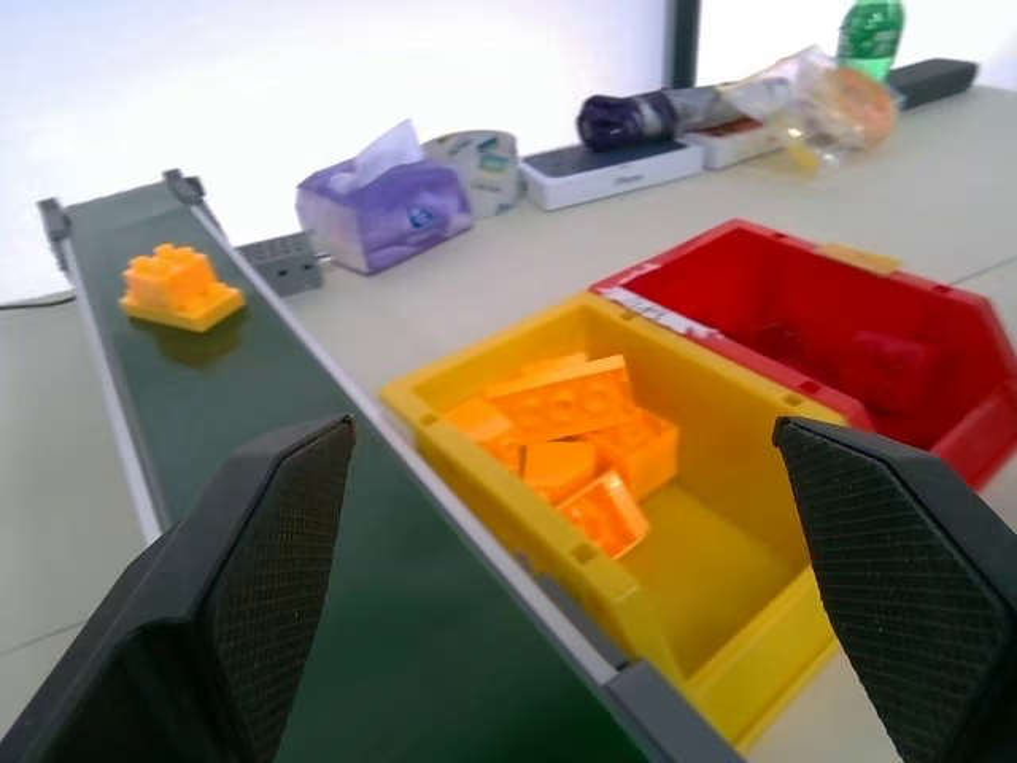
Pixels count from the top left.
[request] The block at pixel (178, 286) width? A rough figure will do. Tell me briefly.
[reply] For the block at pixel (178, 286), the width is 4 centimeters.
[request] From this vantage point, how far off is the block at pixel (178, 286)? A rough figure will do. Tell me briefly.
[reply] The block at pixel (178, 286) appears at a camera distance of 32 centimeters.
